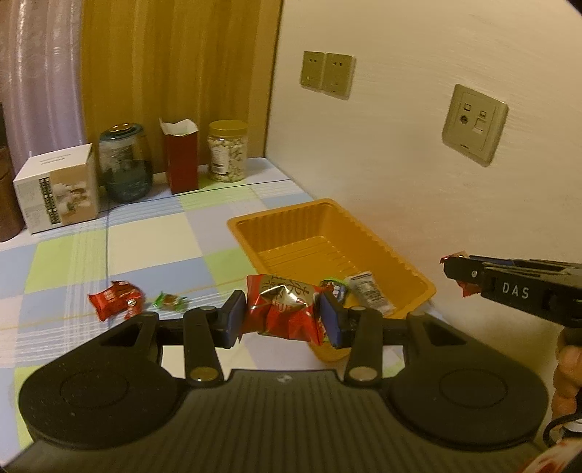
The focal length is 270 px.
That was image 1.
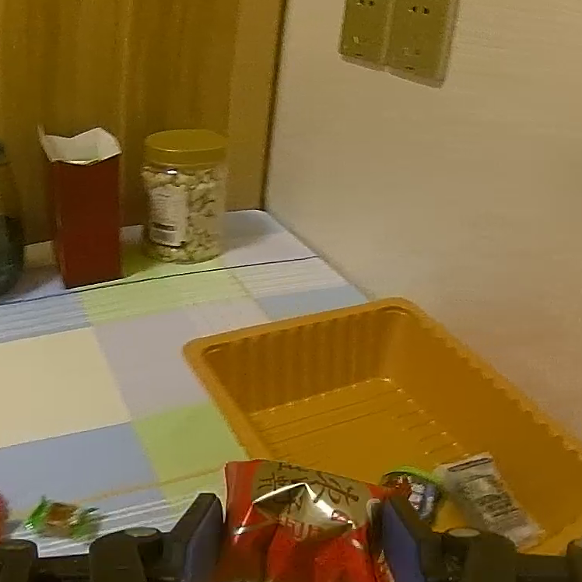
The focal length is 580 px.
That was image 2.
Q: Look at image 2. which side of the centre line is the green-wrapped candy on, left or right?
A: left
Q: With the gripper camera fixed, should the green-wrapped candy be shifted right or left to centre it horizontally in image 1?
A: right
